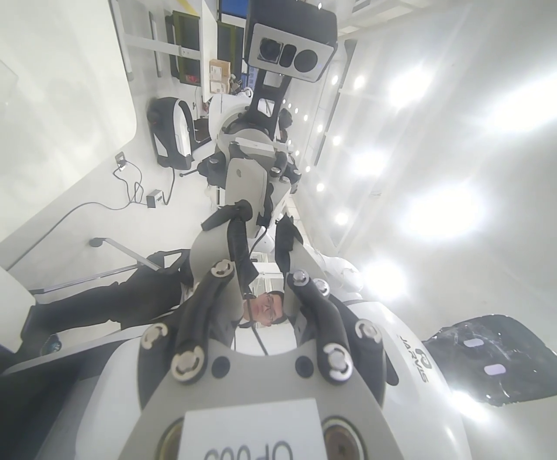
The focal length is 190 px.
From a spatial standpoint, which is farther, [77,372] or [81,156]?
[77,372]

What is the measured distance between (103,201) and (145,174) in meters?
0.680

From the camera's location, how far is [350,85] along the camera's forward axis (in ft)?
16.158

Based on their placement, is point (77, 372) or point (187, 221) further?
point (187, 221)

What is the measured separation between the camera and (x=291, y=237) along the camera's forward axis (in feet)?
0.391

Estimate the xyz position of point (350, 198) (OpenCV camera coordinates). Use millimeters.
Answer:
(2096, -762, 4916)

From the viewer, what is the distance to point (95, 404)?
25.9 centimetres

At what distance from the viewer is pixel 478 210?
3004 mm

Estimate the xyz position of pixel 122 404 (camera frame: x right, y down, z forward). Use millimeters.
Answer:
(-197, 238, 263)

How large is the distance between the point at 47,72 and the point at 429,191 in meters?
4.652

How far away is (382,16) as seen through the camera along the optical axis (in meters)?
4.001

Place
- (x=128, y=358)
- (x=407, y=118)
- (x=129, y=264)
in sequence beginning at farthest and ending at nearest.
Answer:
(x=407, y=118)
(x=129, y=264)
(x=128, y=358)

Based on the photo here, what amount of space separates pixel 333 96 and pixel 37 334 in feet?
21.858

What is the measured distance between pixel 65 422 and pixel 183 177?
302.3cm

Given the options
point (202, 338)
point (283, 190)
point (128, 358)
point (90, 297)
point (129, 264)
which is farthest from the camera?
point (129, 264)

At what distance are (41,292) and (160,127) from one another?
166.3 cm

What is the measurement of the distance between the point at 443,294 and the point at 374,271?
4.135 feet

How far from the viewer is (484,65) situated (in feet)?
9.784

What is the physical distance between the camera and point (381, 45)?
4.232 metres

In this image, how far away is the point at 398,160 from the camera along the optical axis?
4008 mm

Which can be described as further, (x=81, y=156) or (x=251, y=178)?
(x=81, y=156)

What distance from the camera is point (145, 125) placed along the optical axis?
185.3cm

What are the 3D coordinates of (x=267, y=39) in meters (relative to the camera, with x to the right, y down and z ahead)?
(0.000, -0.134, 0.137)
